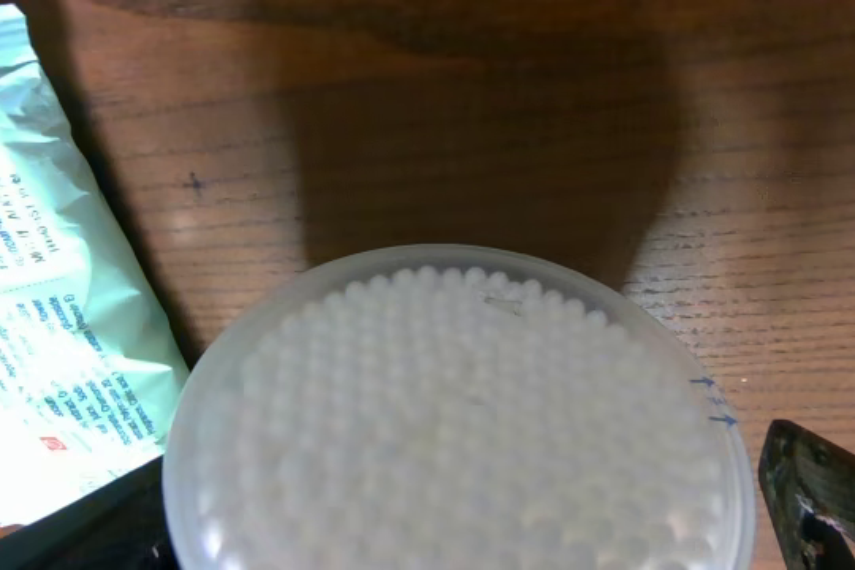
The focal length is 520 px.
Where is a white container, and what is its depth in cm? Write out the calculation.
Location: (442, 418)
Edge pixels: (179, 407), (727, 407)
Size in pixels = 727 - 179 = 548 px
Physical size ≈ 8.2 cm
Distance = focal length × physical size / size in pixels = 520 × 8.2 / 548 = 7.8 cm
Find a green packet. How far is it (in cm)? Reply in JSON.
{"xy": [87, 363], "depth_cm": 10.8}
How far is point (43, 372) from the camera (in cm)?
10.6
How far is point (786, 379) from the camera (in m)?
0.123
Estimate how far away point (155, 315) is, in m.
0.119
